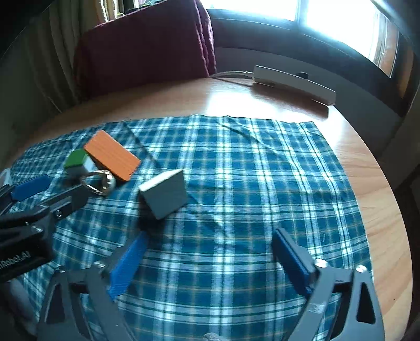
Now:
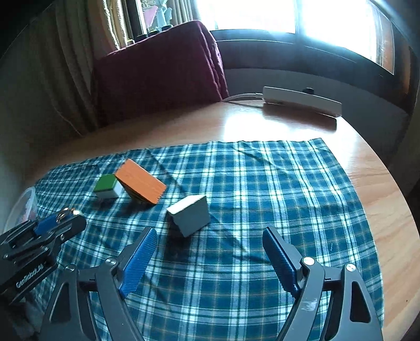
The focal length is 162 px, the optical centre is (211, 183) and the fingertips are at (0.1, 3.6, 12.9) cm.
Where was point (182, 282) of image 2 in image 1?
[155, 273]
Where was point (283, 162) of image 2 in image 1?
[272, 142]
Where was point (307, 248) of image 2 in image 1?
[298, 238]
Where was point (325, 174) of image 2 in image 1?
[317, 159]
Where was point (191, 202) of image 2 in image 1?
[164, 177]
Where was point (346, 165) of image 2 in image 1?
[338, 154]
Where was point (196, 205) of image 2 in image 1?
[171, 181]
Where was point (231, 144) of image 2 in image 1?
[215, 119]
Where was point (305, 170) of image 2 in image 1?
[296, 152]
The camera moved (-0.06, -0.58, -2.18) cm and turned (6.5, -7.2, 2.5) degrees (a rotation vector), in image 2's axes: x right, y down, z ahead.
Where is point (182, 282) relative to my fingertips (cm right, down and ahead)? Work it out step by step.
Same point in image 1: (155, 273)
Lens distortion: too large to triangulate
Estimated depth ≈ 11.7 cm
Right of the camera ≈ -2.4 cm
Down from the camera ≈ 8.3 cm
From the fingertips = (right, down, depth) − fingertips = (-2.4, 8.3, 11.7) − (0.1, 3.6, 12.9) = (-2.5, 4.7, -1.2) cm
Would closing now pinch that exact spot? no
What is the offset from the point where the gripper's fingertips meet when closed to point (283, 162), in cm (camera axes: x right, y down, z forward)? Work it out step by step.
Same point in image 1: (272, 142)
Lens distortion: too large to triangulate
Estimated depth ≈ 19.5 cm
Right of the camera ≈ 9.4 cm
Down from the camera ≈ -2.7 cm
From the fingertips = (right, down, depth) − fingertips = (9.4, -2.7, 19.5) − (0.1, 3.6, 12.9) = (9.3, -6.3, 6.6) cm
Would closing now pinch that exact spot? no
